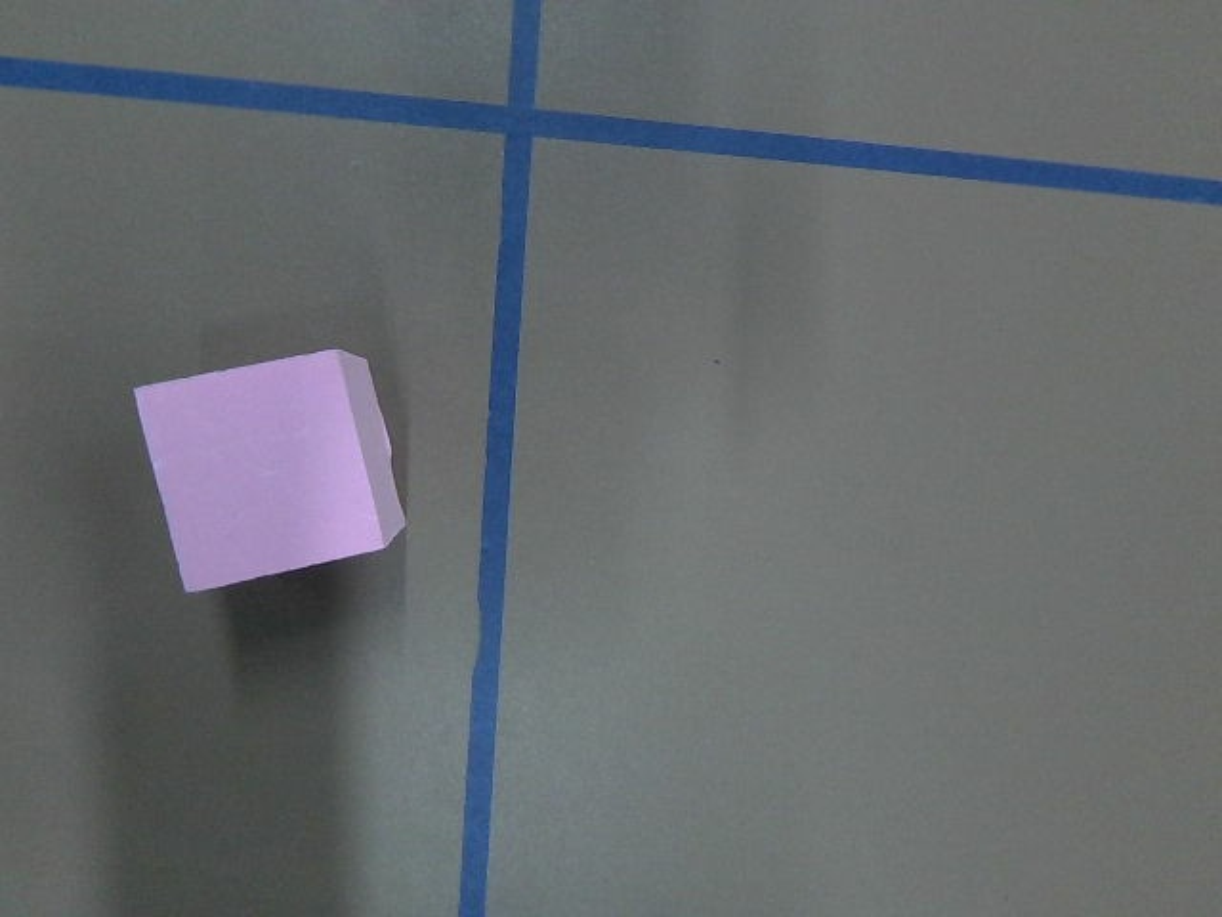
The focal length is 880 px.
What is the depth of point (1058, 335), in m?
0.36
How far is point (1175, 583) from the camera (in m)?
0.37
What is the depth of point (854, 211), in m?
0.35
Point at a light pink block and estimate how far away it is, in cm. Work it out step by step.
Pixel: (266, 470)
Endpoints: (249, 365), (296, 570)
Size in the image = sqrt((296 - 249)**2 + (570 - 365)**2) = 210 px
Real size ~ 6.3 cm
Distance from the camera = focal length * real size / size in the image = 880 * 6.3 / 210 = 26.4 cm
